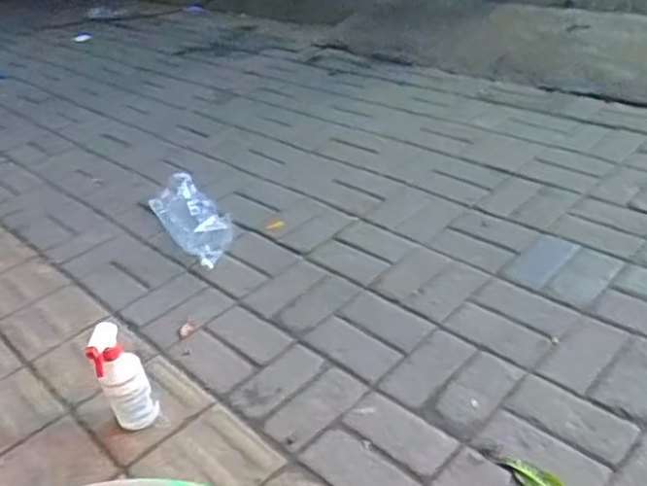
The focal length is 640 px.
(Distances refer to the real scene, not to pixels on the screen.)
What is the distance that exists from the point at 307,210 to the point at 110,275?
1.677 ft

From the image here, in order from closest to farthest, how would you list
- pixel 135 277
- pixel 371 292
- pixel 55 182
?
1. pixel 371 292
2. pixel 135 277
3. pixel 55 182

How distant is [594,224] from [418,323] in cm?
52.9

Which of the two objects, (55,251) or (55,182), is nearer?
(55,251)

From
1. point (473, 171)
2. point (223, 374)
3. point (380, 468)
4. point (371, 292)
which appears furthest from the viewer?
point (473, 171)

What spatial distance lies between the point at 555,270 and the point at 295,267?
1.861 feet

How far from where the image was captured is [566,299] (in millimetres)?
1287

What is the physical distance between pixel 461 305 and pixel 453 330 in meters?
0.077

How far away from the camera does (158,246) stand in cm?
162.2

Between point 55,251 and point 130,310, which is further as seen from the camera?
point 55,251

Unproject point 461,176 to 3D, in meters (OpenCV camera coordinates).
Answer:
(0.379, -0.182, 1.744)

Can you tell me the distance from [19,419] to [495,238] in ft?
3.446

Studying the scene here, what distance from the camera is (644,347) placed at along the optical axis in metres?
1.152

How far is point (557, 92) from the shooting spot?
2.171 m

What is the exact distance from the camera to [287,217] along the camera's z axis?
1610mm

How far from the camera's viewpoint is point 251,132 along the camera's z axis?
218.6 cm

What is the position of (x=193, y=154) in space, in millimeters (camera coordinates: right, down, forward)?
(-412, -282, 2025)

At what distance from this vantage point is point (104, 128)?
2255 millimetres

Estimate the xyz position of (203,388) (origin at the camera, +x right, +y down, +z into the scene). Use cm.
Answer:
(-22.4, 27.1, 119.0)

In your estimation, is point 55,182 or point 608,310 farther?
point 55,182

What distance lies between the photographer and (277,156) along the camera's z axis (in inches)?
79.44

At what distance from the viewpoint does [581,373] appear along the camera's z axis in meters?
1.115

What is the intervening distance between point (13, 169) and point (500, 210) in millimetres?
1567
